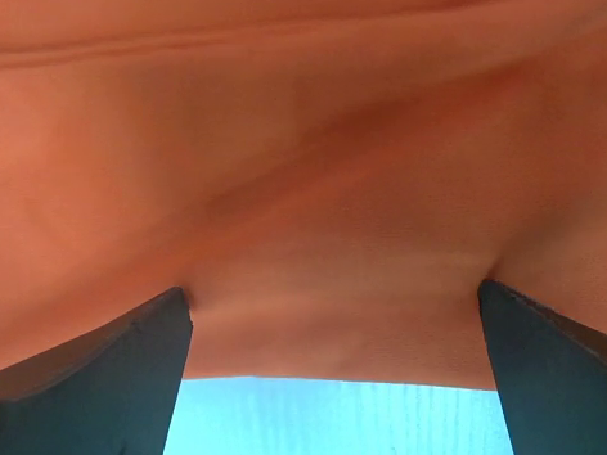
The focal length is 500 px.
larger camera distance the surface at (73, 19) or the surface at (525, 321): the surface at (73, 19)
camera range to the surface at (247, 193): 6.1 inches
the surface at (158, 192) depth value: 6.4 inches
